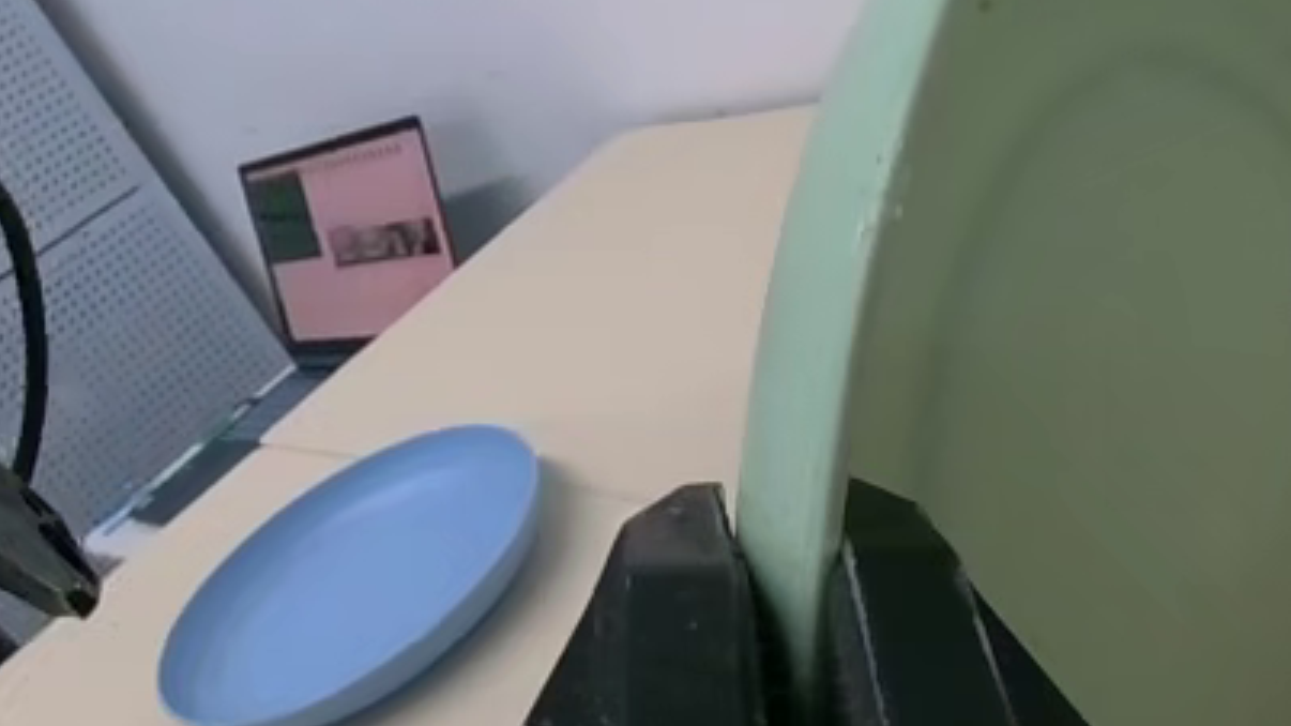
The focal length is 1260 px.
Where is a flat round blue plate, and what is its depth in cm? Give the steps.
Position in the image: (354, 583)
Edge pixels: (182, 718), (534, 454)
Size in pixels = √((534 - 182)² + (718 - 454)²) = 440 px
Actual size ≈ 18.5 cm
Depth = focal length · actual size / size in pixels = 1260 · 18.5 / 440 = 53.0 cm
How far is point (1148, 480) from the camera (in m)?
0.143
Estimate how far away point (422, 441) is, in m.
0.627
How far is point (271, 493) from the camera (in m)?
0.717
